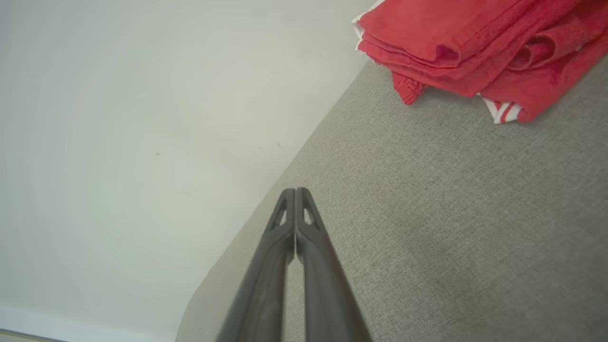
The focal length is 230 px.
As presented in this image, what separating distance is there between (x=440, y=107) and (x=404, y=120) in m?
0.04

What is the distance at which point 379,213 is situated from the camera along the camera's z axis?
221 millimetres

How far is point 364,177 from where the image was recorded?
0.27 m

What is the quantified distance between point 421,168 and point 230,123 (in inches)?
19.23

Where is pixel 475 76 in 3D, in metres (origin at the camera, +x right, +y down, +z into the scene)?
(0.123, -0.082, 0.165)

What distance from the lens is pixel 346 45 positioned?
0.53m

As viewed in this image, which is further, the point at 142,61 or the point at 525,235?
the point at 142,61

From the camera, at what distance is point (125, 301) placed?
0.80m

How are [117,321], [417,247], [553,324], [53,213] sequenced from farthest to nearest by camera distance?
[117,321] > [53,213] > [417,247] > [553,324]

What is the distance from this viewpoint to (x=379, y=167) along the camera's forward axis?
25.6 centimetres

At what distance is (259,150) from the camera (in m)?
0.62

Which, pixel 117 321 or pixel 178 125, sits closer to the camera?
pixel 178 125

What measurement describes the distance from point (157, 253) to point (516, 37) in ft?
2.91

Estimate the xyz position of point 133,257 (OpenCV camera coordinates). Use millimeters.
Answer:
(-535, 213, 718)

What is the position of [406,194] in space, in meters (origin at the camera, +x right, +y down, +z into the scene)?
(0.089, 0.005, 0.204)

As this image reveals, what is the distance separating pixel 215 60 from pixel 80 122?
0.34m

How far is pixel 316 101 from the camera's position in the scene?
1.894 feet

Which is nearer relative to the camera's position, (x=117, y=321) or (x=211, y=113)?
(x=211, y=113)

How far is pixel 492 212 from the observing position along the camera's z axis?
0.14 meters

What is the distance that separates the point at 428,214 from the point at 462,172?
0.129 ft

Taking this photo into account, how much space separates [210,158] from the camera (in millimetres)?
608

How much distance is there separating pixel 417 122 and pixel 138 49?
0.55 meters

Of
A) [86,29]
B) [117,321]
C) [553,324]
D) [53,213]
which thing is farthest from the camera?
[117,321]
